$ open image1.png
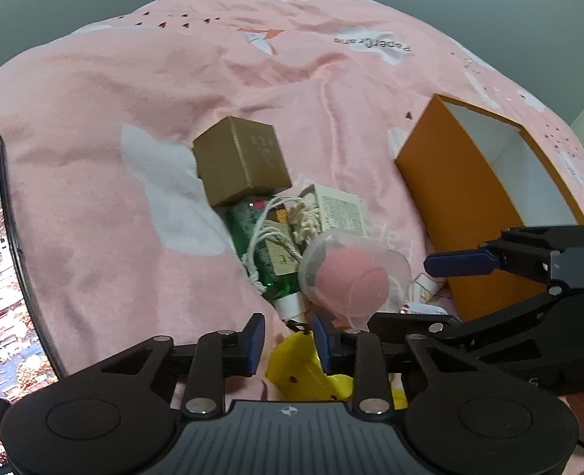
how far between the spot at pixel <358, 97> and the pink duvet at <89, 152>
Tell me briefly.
That's roughly 0.338m.
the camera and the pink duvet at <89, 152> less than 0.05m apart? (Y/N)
N
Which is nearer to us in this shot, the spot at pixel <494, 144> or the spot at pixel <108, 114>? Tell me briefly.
The spot at pixel <108, 114> is nearer the lens.
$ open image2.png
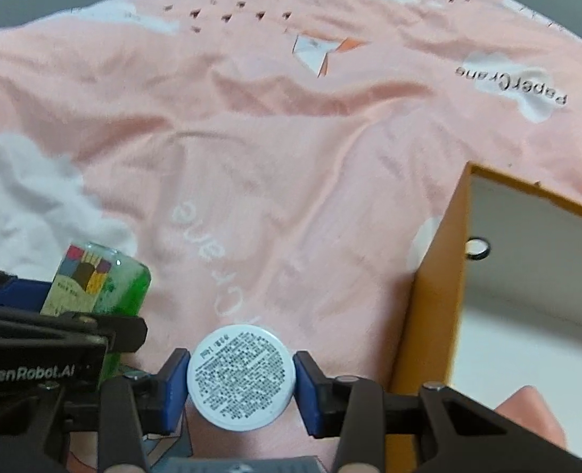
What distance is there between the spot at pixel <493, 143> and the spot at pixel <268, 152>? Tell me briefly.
Somewhere around 0.242m.
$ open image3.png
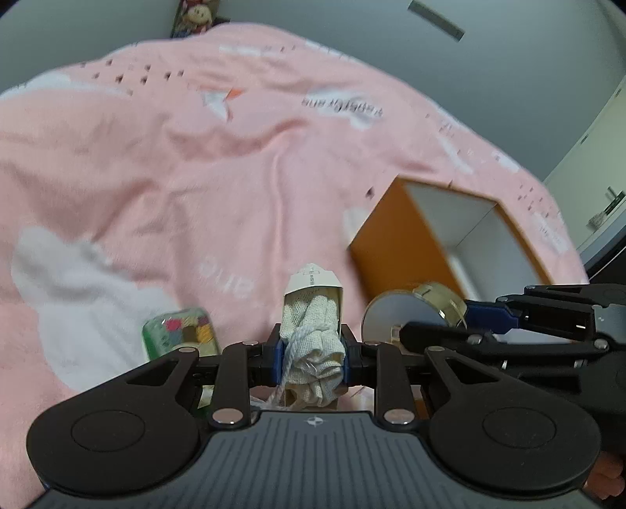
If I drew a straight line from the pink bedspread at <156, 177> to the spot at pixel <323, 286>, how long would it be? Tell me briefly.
Roughly 0.190m in a straight line.
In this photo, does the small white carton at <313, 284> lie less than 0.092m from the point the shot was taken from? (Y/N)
N
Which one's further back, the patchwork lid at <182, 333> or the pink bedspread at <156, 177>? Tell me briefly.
I think the pink bedspread.
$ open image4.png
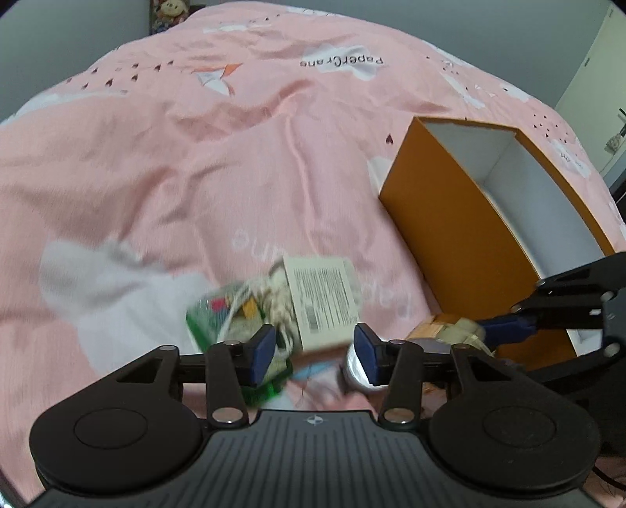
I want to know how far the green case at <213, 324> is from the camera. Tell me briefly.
Looks like 0.168m.
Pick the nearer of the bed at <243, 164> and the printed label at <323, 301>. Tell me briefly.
The nearer one is the printed label.
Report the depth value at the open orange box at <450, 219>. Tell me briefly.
Somewhere near 0.233m.
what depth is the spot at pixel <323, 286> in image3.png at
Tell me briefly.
About 0.132m.
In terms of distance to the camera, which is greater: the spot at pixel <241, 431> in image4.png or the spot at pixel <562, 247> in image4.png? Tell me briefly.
The spot at pixel <562, 247> in image4.png, it's more distant.
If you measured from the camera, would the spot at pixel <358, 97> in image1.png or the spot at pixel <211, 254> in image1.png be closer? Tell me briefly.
The spot at pixel <211, 254> in image1.png is closer to the camera.
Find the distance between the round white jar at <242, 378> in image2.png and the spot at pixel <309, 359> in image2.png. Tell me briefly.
Just about 0.024m.
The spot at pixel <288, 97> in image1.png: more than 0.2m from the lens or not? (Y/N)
Y
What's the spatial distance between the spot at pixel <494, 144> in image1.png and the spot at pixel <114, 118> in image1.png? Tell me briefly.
Somewhere around 0.480m.
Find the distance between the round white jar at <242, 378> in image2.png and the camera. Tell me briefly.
Estimated at 0.119m.
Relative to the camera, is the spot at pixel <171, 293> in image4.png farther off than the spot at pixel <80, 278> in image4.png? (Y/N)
Y
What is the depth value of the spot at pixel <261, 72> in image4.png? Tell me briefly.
The depth is 0.404m.
